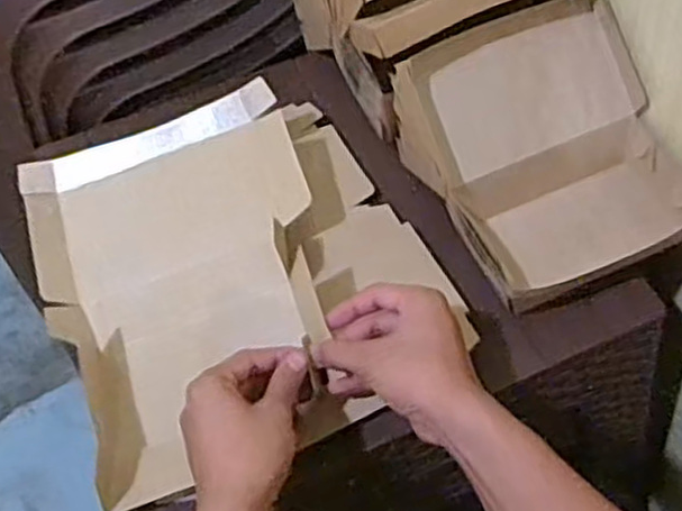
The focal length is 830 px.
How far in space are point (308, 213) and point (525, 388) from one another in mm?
241

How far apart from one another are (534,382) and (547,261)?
10.1 cm

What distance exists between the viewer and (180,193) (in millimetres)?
726

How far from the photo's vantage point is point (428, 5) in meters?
0.710

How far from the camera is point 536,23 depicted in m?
0.687

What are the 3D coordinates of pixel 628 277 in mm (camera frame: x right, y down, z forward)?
(239, 19, 667)

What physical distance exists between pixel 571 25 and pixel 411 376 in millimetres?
342

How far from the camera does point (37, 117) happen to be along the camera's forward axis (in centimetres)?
87.6

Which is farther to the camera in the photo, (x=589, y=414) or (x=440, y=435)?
(x=589, y=414)

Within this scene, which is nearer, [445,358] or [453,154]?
[445,358]

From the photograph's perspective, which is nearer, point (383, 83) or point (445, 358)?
point (445, 358)

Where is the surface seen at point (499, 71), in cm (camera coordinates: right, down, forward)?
(13.4, -15.5, 68.6)

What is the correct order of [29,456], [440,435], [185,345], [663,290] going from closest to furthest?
[440,435]
[185,345]
[663,290]
[29,456]

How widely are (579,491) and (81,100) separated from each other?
25.58 inches

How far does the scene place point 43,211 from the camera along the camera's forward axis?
2.423ft

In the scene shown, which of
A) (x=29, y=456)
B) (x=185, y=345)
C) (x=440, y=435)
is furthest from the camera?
(x=29, y=456)

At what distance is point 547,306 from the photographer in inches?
25.96

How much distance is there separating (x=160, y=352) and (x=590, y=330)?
1.148 ft

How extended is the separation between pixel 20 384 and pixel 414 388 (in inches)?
42.63

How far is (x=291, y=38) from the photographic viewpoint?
0.905 m

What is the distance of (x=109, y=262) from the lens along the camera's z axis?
72.1 cm

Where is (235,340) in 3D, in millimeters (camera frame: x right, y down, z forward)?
(-82, 67, 665)

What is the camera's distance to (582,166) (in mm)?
725
